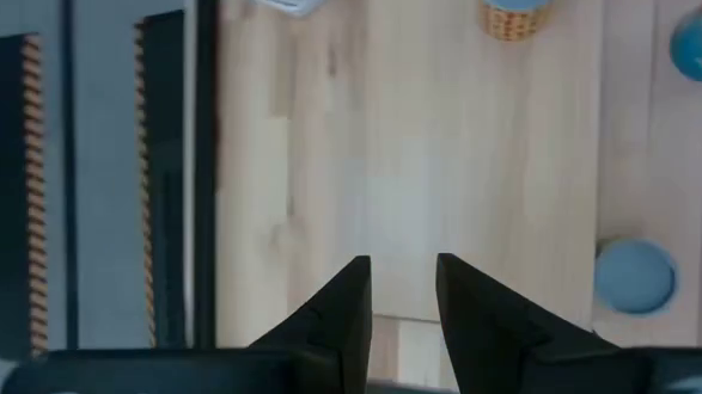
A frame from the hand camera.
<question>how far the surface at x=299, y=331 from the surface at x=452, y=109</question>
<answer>About 31.5 cm.</answer>
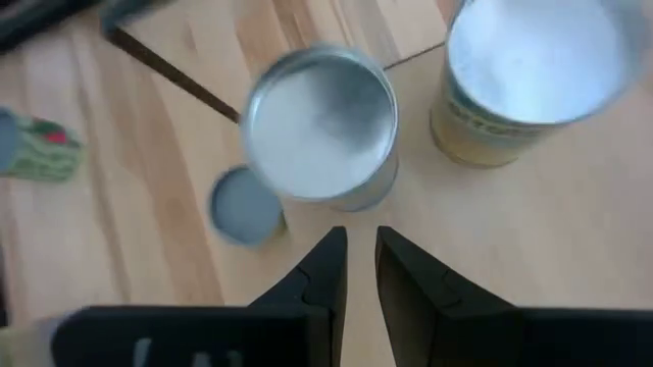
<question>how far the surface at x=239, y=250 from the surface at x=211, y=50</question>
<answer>About 19.8 cm.</answer>
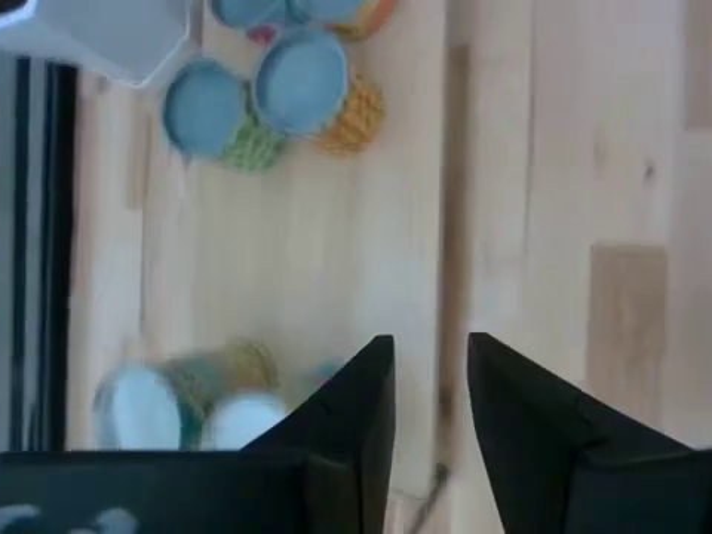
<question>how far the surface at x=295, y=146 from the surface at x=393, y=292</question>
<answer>About 13.1 cm.</answer>
